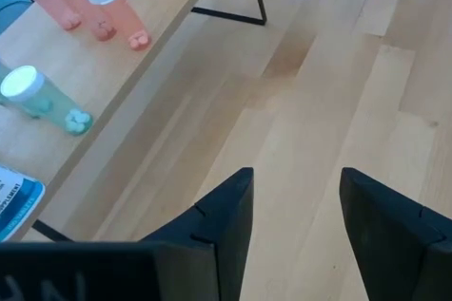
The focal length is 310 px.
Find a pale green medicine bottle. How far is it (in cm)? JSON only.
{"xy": [29, 90], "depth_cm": 20.6}
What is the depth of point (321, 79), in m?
0.421
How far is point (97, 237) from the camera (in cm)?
36.8
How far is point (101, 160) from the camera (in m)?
0.419
